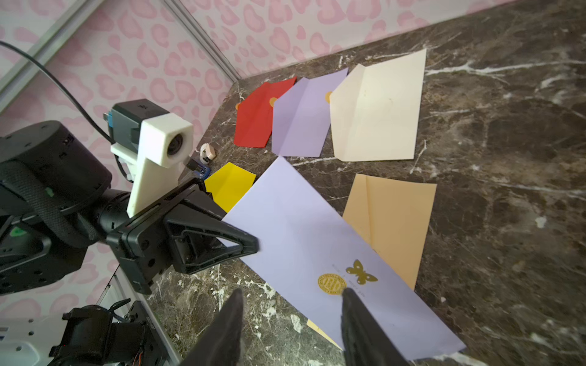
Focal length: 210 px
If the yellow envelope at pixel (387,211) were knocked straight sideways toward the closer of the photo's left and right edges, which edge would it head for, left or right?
right
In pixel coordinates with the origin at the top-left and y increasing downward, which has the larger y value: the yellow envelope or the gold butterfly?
the gold butterfly
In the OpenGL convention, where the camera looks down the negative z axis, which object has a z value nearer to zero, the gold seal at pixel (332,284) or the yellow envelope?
the gold seal
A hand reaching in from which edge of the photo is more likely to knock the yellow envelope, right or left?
right
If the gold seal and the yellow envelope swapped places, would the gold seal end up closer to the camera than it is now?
no
